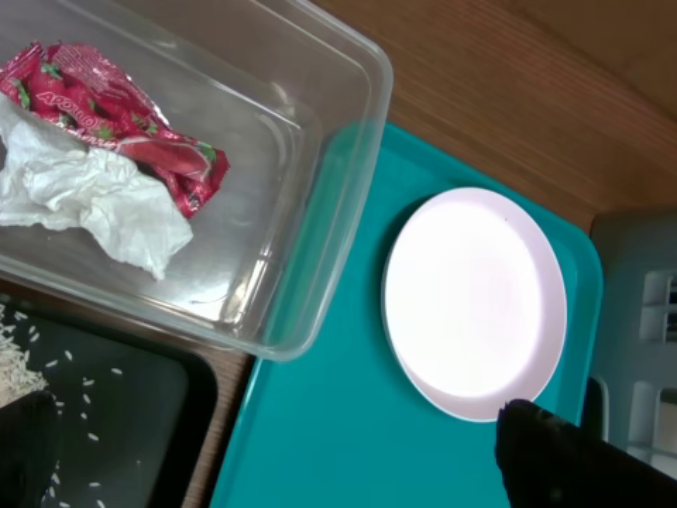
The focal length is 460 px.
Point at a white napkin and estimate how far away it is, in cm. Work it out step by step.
Pixel: (74, 185)
Edges: (20, 225), (77, 141)
Size in the image = √((77 - 20)² + (225 - 141)²) = 102 px
True size ≈ 5.7 cm
Distance = focal length · true size / size in the image = 460 · 5.7 / 102 = 25.7 cm
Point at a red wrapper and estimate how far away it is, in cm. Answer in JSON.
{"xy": [58, 79], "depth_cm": 25.1}
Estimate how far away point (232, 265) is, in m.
0.321
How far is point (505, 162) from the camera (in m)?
0.430
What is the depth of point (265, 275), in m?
0.328
